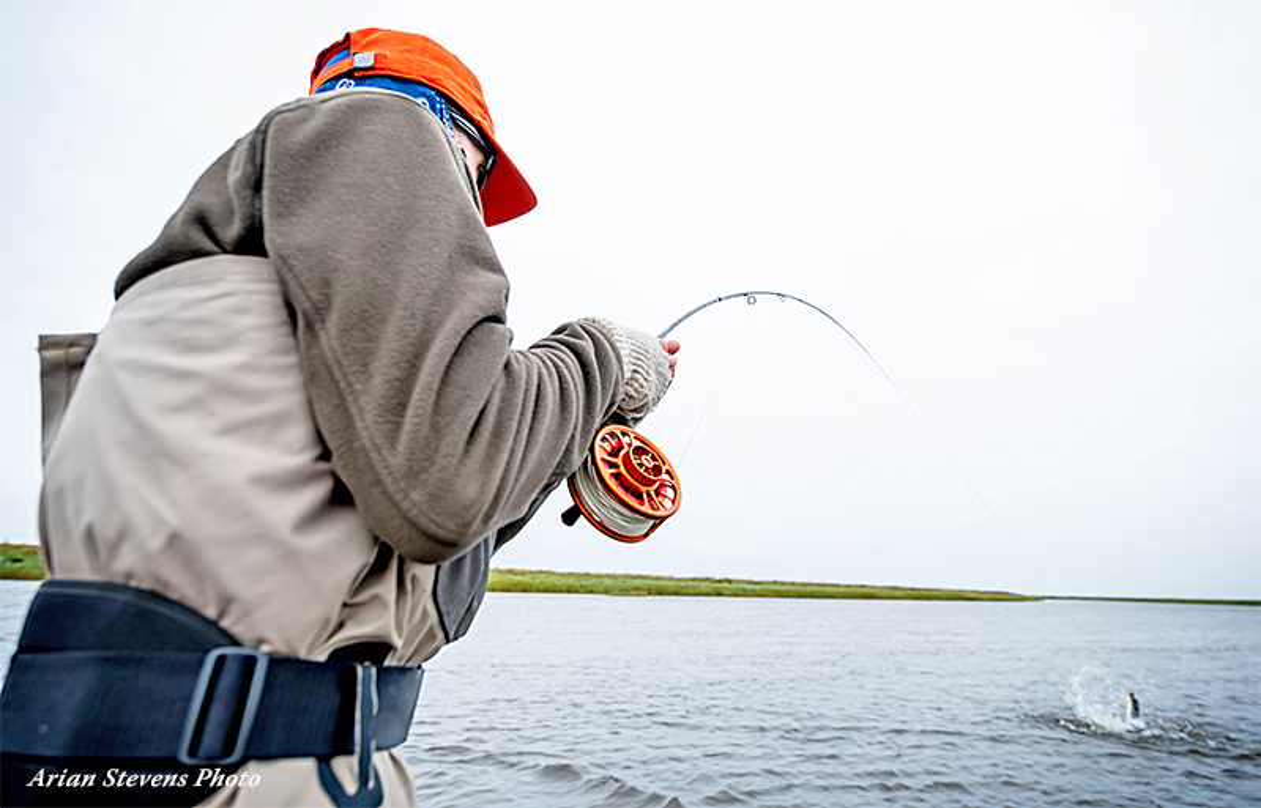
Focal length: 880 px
* **closest to lens, the orange cap or the fleece sleeve at pixel column 416, row 328:** the fleece sleeve
* **the belt buckle at pixel column 205, row 703 z distance from camera:** 534 millimeters
* **Distance (the fleece sleeve at pixel column 416, row 328, the orange cap at pixel column 440, row 79):** 326 millimeters
* **measured depth of the spot at column 399, row 128:** 641 millimeters
* **sensor-to-spot at column 479, row 303 distance:** 618 millimeters
